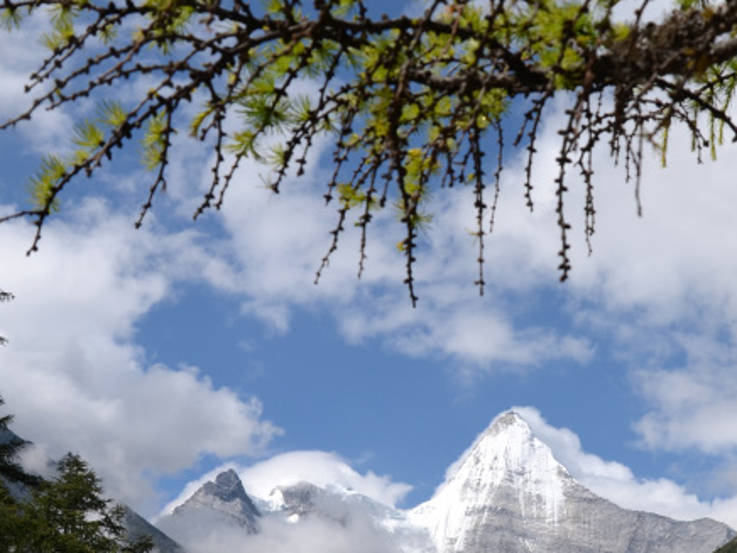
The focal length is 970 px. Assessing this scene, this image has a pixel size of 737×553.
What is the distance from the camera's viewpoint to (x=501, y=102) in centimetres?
380

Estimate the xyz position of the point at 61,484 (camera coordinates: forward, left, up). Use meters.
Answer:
(26.97, 7.96, -5.61)

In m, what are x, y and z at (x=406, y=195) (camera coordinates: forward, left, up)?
(3.48, -0.15, 0.28)

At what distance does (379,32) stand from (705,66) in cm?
109

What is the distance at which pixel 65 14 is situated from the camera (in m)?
3.61

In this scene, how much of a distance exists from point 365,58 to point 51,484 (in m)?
25.5

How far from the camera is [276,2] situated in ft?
11.2

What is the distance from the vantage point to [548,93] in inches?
139

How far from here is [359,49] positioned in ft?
11.9

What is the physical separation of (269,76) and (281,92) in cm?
12

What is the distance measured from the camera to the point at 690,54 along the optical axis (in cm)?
309

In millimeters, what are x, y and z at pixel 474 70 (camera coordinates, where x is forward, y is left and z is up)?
(3515, -391, 721)

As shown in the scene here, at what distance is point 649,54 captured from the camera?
10.3ft

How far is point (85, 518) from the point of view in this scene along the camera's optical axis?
26.2m

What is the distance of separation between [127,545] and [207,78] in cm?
2822

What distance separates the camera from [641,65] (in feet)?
10.2
